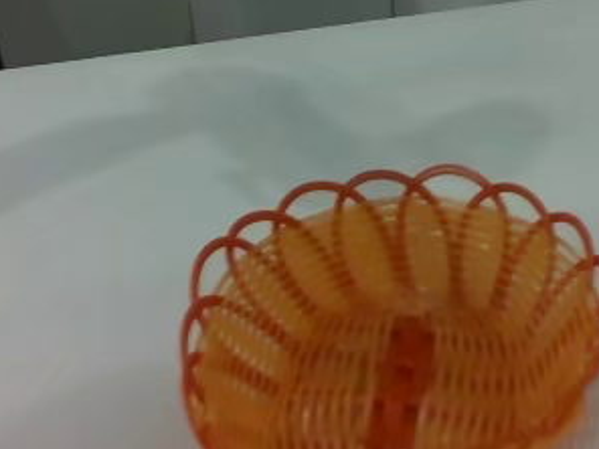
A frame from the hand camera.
Query: In this picture, how far from the camera is the surface at (179, 439) (millimeters)? Just the number.
Result: 427
Query: the surface at (535, 110) vs the surface at (274, 19), which is further away
Result: surface at (274, 19)
Query: How far back from the lens is the surface at (296, 140) (millimeters)? Just the number.
Result: 638
Query: what depth is the surface at (551, 112) at
In millimeters, please. Just the number.
Result: 656
Query: How far from the camera would you say the surface at (231, 338) is (millimeters)? Just the number.
Result: 417
